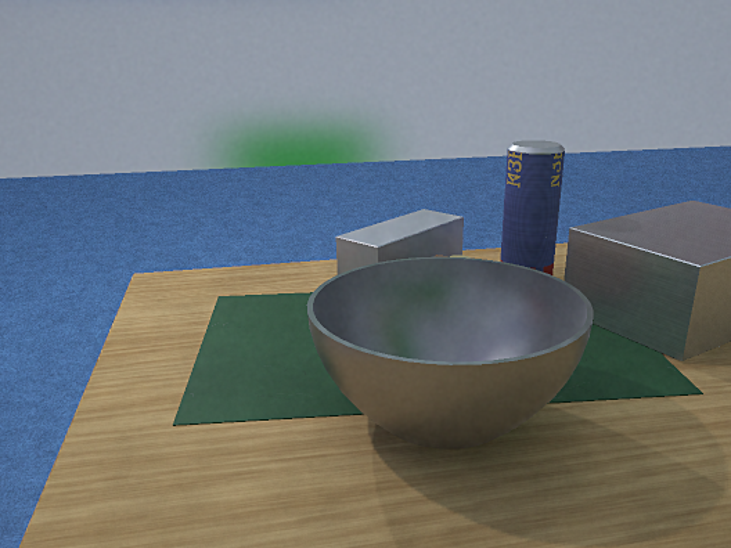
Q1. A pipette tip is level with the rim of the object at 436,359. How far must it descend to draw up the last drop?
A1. roughly 7.8 centimetres

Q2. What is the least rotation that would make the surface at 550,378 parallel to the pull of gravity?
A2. roughly 14°

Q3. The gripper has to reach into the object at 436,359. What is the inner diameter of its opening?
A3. roughly 16.7 centimetres

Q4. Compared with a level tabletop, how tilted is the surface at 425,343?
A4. roughly 51°

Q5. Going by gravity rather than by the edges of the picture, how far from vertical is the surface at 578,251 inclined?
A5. roughly 0°

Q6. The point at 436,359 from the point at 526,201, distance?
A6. roughly 21.7 centimetres

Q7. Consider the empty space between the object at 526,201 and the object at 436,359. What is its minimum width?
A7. roughly 16.5 centimetres

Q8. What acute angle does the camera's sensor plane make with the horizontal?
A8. roughly 71°

